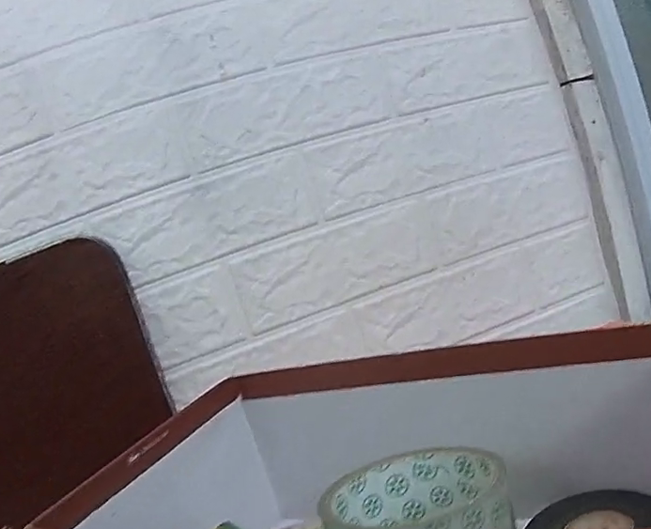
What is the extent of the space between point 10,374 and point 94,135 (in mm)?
211

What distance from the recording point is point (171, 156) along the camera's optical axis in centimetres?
59.1

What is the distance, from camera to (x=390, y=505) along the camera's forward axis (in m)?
0.338

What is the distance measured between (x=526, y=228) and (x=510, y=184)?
1.90 inches

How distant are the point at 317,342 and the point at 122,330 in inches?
6.98

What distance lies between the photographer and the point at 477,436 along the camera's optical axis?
1.192 feet

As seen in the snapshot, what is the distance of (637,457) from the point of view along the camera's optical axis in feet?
1.055

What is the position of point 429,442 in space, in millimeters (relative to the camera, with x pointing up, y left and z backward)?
(-98, -58, -377)

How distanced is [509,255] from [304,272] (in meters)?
0.216

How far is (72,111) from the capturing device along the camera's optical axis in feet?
1.853

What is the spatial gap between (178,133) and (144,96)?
1.80 inches

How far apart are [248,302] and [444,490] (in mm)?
312

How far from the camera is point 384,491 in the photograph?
33.8 cm

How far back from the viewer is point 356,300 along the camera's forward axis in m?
0.641

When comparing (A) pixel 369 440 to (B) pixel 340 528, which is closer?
(B) pixel 340 528

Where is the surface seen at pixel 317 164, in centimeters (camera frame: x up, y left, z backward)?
(9.1, 0.7, -63.2)

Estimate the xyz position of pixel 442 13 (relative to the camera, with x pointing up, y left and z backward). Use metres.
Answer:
(0.260, -0.116, -0.675)

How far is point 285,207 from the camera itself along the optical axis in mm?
621

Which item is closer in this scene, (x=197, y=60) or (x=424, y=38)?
(x=197, y=60)

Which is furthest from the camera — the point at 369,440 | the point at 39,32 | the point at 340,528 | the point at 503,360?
the point at 39,32

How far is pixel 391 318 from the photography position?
2.137 ft

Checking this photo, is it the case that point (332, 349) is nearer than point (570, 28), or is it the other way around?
point (332, 349)

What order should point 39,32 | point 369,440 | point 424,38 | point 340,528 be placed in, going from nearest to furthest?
point 340,528 < point 369,440 < point 39,32 < point 424,38
